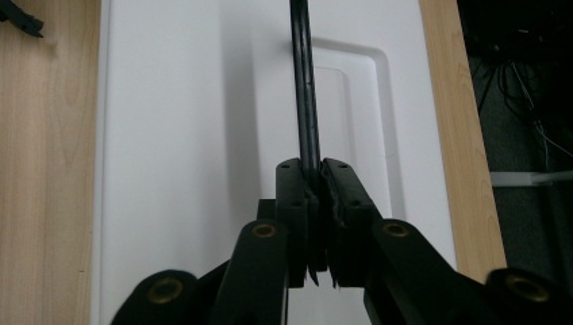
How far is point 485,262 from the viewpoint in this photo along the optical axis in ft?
1.208

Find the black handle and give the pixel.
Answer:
(302, 81)

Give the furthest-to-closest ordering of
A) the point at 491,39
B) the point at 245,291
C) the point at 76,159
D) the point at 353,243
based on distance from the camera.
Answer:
the point at 491,39, the point at 76,159, the point at 353,243, the point at 245,291

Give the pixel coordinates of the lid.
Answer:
(189,136)

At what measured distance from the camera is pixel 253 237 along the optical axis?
68 mm

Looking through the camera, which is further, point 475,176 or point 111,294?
point 475,176

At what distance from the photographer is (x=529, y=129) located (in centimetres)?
147.7

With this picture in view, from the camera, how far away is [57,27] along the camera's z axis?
0.803 feet

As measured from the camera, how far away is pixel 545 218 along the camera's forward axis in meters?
1.413

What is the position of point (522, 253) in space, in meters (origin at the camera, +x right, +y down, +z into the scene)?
(1.070, 0.414, 1.319)

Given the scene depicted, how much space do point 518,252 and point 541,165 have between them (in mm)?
478

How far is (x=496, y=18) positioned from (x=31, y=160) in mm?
1642

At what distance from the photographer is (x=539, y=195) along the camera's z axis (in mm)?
1425

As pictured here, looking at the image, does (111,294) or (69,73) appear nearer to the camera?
(111,294)

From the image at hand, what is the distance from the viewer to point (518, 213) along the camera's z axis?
1.352 m

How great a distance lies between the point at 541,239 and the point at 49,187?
1.840 metres

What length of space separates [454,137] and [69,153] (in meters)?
0.424

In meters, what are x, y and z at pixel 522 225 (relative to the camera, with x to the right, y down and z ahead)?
(1.094, 0.292, 1.349)

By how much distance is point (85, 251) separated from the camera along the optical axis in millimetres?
225
